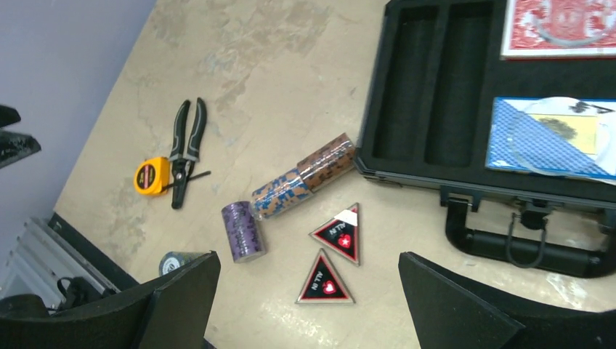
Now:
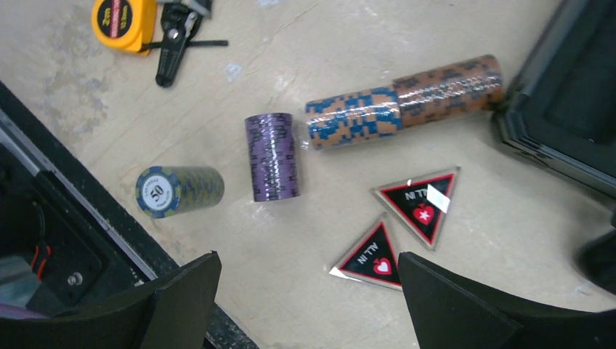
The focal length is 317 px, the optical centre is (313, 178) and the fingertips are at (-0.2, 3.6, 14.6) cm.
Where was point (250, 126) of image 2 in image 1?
[224, 214]
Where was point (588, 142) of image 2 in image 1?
[412, 162]
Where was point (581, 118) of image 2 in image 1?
[404, 150]
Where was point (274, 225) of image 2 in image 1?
[255, 280]
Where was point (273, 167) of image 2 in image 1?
[240, 235]
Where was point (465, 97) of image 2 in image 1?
[335, 159]
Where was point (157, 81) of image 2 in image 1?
[172, 206]
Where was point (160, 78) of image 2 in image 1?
[174, 204]
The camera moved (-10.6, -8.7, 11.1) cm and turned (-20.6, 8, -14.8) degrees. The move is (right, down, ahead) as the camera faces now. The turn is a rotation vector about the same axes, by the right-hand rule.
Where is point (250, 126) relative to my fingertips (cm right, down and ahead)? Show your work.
Same point in image 1: (224, 214)
Lens distortion: small
Without the rotation = (224, 214) rotated by (20.6, -8, 14.8) degrees = (178, 65)
Shift in x = 178 - 250 = -72 px
Pixels from centre = 178 - 313 = -135 px
Depth = (focal length * move right - pixels from centre * move ahead) / shift = (317 * (-10.6) - (-135) * 11.1) / (-72) = (-3360.2 - (-1498.5)) / (-72) = -1861.7 / (-72) = 25.9 cm
Right of the camera = (x - centre x) * depth / focal length = (250 - 313) * 25.9 / 317 = -5.1 cm
Down from the camera = (y - centre y) * depth / focal length = (126 - 178) * 25.9 / 317 = -4.2 cm
From the fingertips = (right, down, depth) - fingertips = (-5.1, -4.2, 25.9) - (-0.2, 3.6, 14.6) = (-4.9, -7.8, 11.3) cm
Between the fingers? no
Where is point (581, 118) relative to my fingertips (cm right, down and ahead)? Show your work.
Same point in image 1: (404, 150)
Lens distortion: small
Without the rotation = (404, 150) rotated by (20.6, -8, 14.8) degrees = (383, 51)
Shift in x = 383 - 581 = -198 px
Pixels from centre = 383 - 313 = 70 px
Depth = (focal length * move right - pixels from centre * move ahead) / shift = (317 * (-10.6) - 70 * 11.1) / (-198) = (-3360.2 - 777) / (-198) = -4137.2 / (-198) = 20.9 cm
Right of the camera ~ 18.0 cm
Down from the camera ~ -4.0 cm
From the fingertips = (right, down, depth) - fingertips = (18.0, -4.0, 20.9) - (-0.2, 3.6, 14.6) = (18.2, -7.6, 6.3) cm
Between the fingers? no
